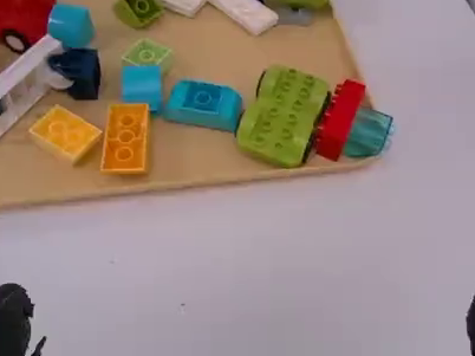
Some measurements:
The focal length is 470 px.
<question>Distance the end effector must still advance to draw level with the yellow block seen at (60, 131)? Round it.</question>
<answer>Roughly 26 centimetres ahead of the tips.</answer>
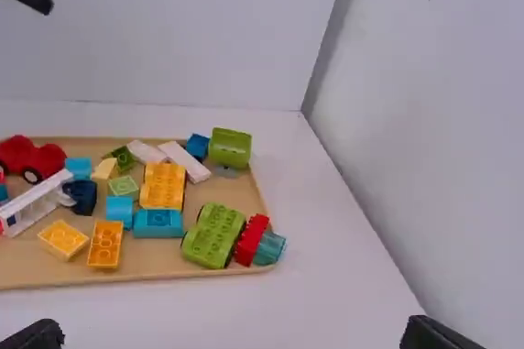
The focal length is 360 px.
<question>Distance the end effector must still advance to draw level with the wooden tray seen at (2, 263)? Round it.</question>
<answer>Roughly 25 centimetres ahead of the tips.</answer>
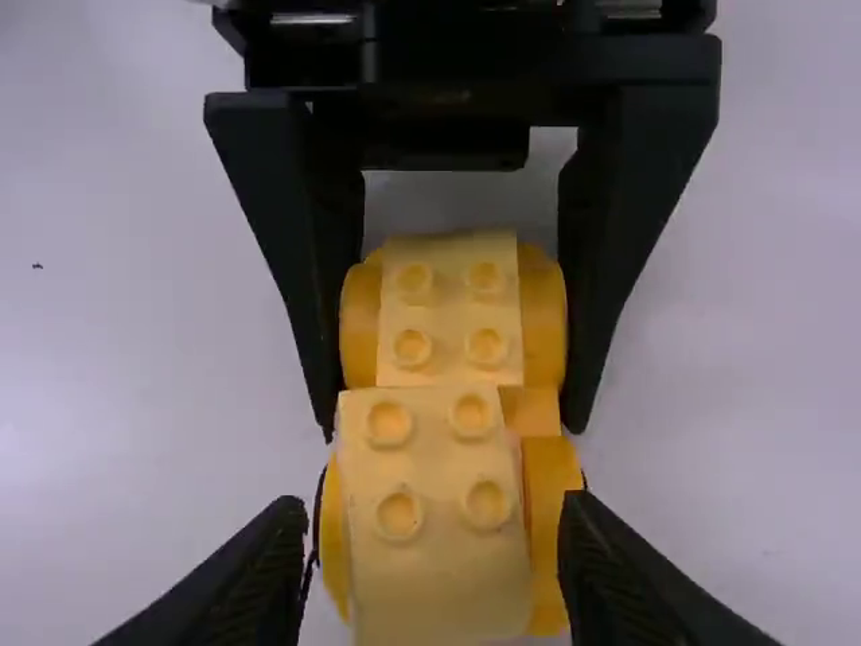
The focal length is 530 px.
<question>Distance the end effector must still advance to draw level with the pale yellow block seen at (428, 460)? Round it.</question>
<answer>Roughly 1 centimetre ahead of the tips.</answer>
